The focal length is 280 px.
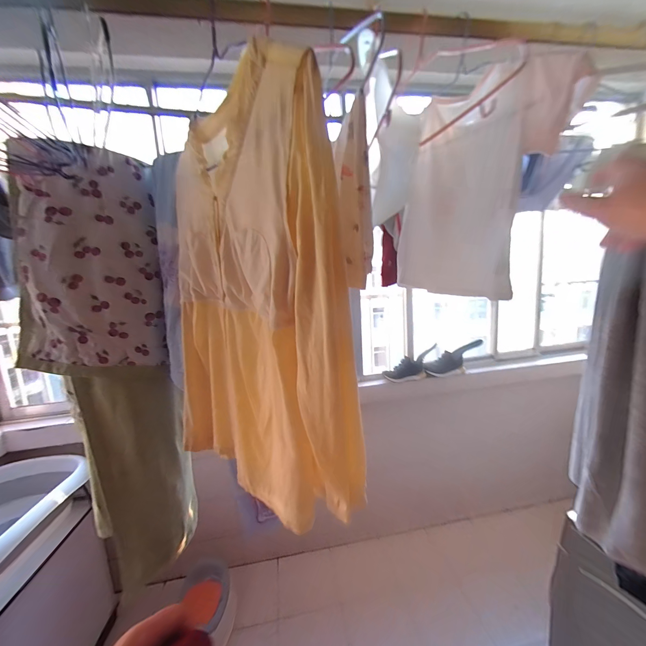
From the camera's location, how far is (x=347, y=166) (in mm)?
408

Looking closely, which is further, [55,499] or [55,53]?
[55,499]

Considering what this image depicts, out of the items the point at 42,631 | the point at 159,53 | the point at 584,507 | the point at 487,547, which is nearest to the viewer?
the point at 584,507

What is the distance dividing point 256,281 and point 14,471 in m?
1.608

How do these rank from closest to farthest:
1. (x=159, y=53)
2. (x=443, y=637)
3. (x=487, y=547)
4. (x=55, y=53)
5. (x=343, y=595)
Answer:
1. (x=55, y=53)
2. (x=159, y=53)
3. (x=443, y=637)
4. (x=343, y=595)
5. (x=487, y=547)

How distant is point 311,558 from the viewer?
1.610m

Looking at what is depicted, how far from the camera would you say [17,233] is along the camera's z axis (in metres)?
0.621

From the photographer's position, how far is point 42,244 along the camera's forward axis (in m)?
0.646

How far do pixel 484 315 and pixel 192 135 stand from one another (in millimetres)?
1749

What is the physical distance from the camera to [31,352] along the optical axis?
2.325ft

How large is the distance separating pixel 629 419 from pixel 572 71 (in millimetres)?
675

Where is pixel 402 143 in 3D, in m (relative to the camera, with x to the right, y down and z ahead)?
(0.138, -0.312, 0.482)

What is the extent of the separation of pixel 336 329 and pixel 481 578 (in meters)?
2.185

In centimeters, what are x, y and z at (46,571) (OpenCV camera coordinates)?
(-97.7, 87.8, 98.1)

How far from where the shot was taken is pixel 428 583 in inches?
60.11

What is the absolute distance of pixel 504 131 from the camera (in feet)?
1.536

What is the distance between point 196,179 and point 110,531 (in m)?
1.088

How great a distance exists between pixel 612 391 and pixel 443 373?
1.030m

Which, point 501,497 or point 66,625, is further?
point 501,497

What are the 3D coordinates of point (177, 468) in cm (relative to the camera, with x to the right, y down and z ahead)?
(-47.9, 47.9, 91.5)

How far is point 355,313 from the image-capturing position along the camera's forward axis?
1.469 m

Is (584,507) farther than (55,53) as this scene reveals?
Yes

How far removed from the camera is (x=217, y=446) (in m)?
0.613
